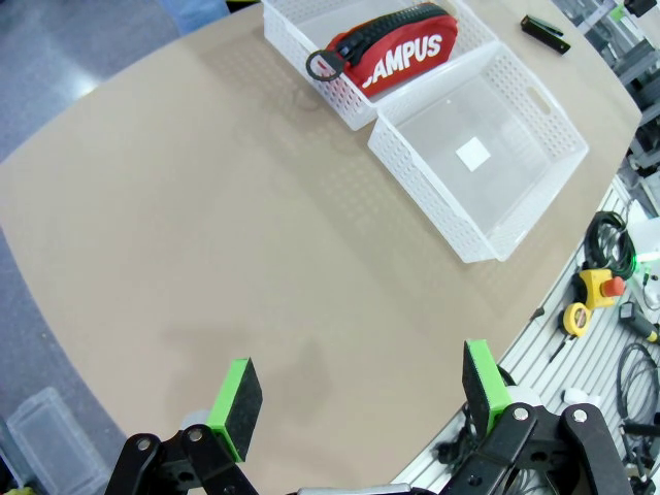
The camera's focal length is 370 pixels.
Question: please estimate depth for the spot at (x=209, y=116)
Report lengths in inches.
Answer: 16.2 in

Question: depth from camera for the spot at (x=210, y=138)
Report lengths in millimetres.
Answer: 405 mm

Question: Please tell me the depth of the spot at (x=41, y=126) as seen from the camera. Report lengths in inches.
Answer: 47.6 in

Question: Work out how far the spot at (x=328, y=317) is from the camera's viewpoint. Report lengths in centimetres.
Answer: 39.3 cm

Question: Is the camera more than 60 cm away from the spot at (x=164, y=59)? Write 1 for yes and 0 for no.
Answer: 0

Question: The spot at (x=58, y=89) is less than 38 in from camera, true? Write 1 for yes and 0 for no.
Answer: 0

